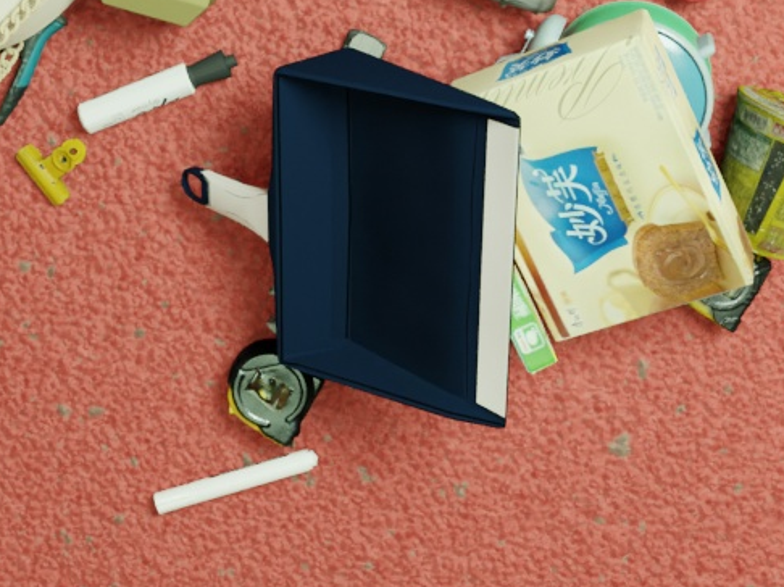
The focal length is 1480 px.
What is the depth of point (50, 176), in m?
1.124
